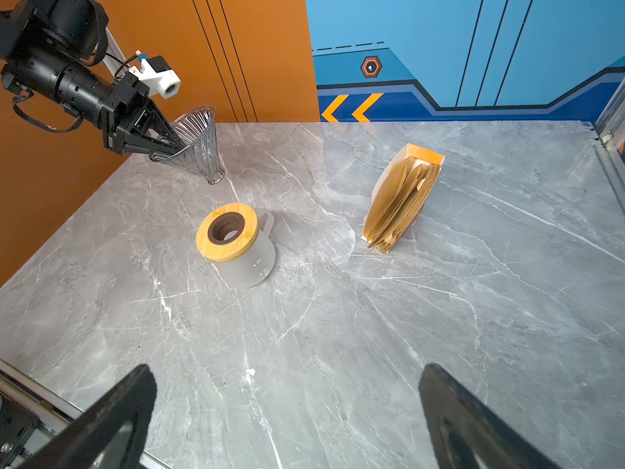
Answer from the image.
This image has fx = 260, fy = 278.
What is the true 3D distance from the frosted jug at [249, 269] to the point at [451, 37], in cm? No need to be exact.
about 57 cm

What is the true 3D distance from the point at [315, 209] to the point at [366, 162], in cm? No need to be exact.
about 16 cm

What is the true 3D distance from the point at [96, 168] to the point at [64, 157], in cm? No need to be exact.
about 8 cm

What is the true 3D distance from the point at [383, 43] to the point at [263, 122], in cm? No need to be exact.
about 36 cm

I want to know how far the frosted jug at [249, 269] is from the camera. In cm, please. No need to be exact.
about 40 cm

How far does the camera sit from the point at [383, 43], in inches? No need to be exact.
about 22 in

